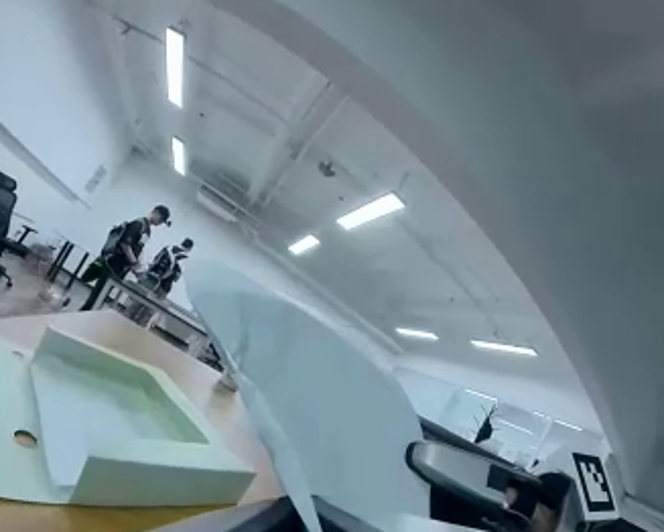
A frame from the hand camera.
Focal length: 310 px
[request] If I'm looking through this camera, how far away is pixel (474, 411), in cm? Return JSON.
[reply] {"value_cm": 543.5}
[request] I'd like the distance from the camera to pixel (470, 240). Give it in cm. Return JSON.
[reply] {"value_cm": 434.5}
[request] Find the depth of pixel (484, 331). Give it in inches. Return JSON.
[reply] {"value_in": 240.9}
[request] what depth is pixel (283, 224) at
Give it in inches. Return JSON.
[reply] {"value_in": 262.8}
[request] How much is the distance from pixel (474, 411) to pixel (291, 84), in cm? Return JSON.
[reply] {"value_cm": 614.0}
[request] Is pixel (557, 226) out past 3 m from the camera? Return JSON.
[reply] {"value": false}
